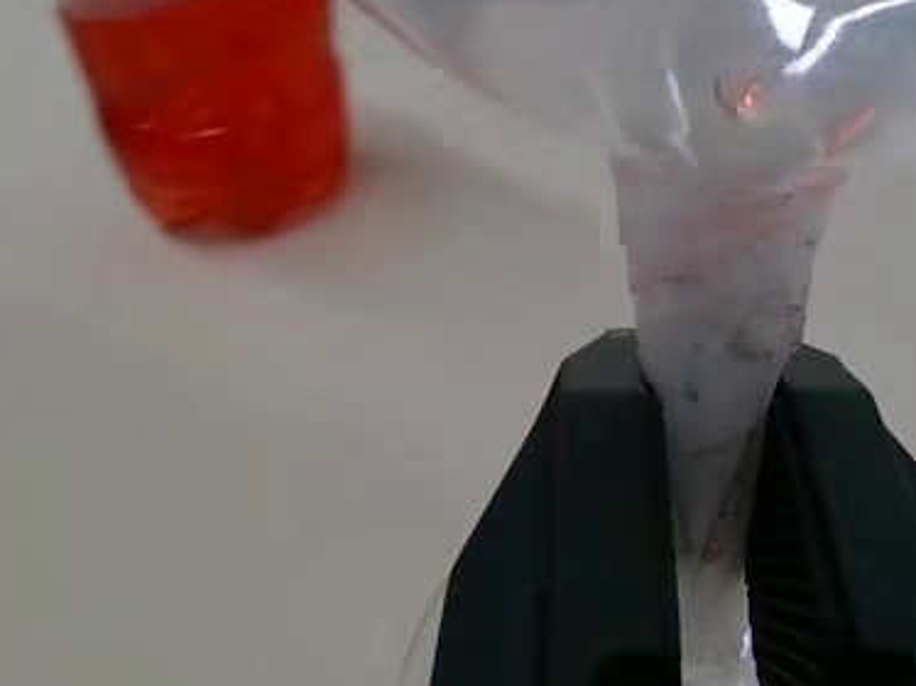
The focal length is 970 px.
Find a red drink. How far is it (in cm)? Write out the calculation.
Position in the image: (204, 50)
Edges: (107, 132), (337, 55)
Size in pixels = √((337 - 107)² + (132 - 55)²) = 243 px
Real size ≈ 6.5 cm
Depth = focal length × real size / size in pixels = 970 × 6.5 / 243 = 25.9 cm
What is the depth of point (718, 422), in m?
0.08
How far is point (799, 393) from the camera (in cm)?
7.8
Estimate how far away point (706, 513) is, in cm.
8.0
